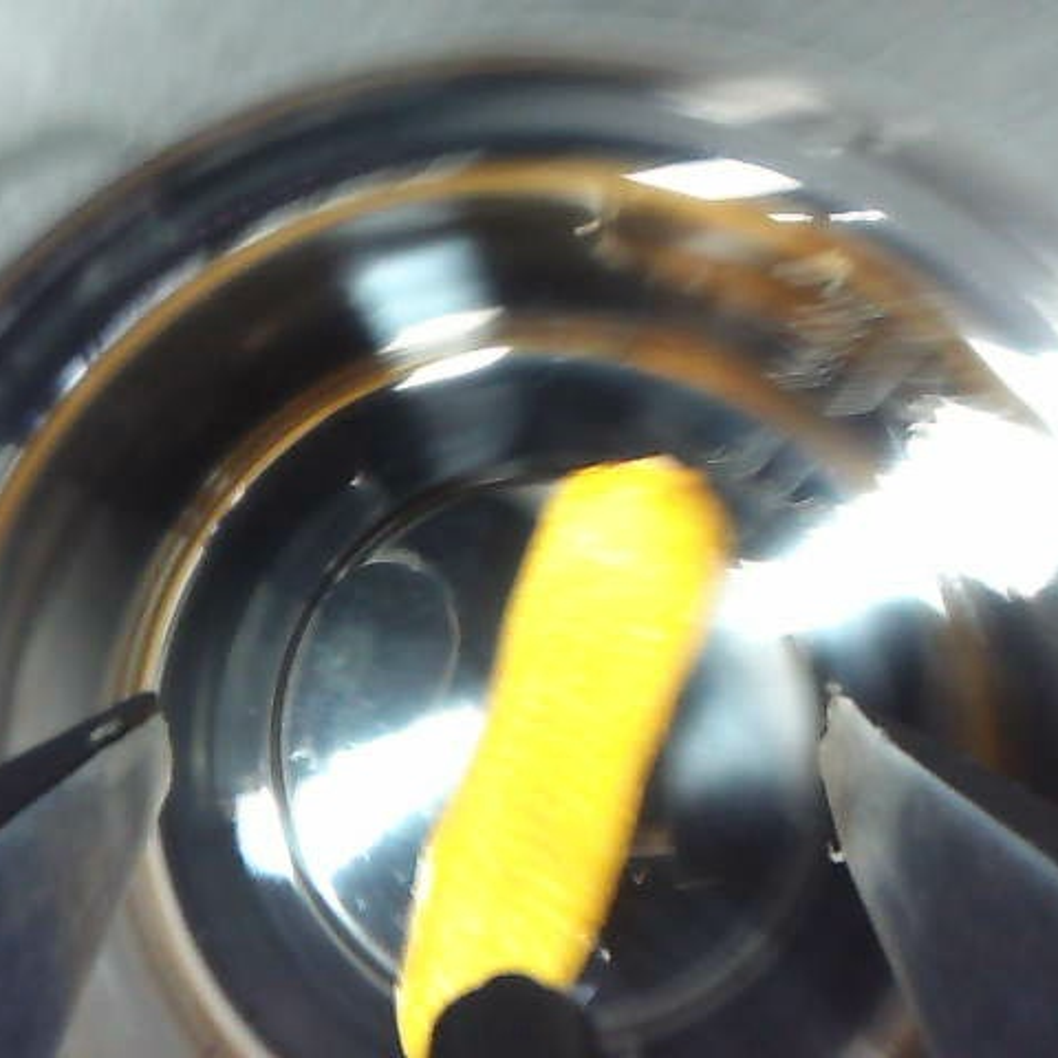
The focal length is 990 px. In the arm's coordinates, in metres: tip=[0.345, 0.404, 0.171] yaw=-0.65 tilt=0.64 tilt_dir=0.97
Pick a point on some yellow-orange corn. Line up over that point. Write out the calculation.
Yellow-orange corn: at (633, 541)
Going straight down, the gripper lands at: (501, 742)
Gap right in the image ≈ 0.026 m
Gap up in the image ≈ 0.040 m
Image right, in the arm's axes = (cos(yaw), sin(yaw)) = (cos(-0.65), sin(-0.65)) = (0.796, -0.605)
Image up, in the arm's axes = (-sin(yaw), cos(yaw)) = (0.605, 0.796)
Move = gap right * image right + gap up * image up = 0.026 * (0.796, -0.605) + 0.040 * (0.605, 0.796) = (0.045, 0.016) m
New position = tip + move = (0.345, 0.404) + (0.045, 0.016) = (0.390, 0.420) m
Length of the move = sqrt(0.045^2 + 0.016^2) = 0.048 m
Lined up already (within 0.02 m)? 0.048 >= 0.02, so no
